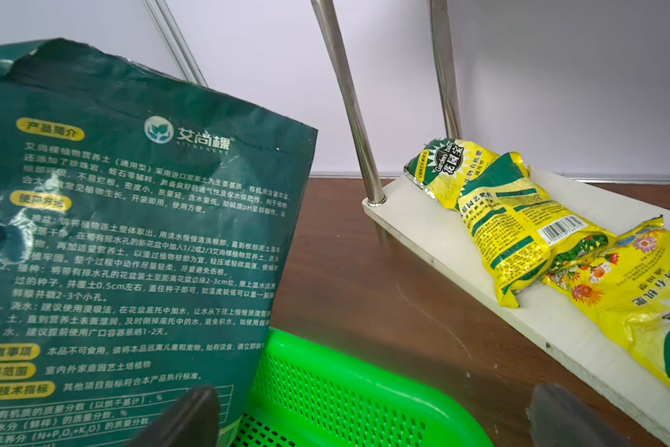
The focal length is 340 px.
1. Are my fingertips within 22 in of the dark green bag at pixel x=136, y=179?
Yes.
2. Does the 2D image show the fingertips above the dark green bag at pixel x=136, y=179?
No.
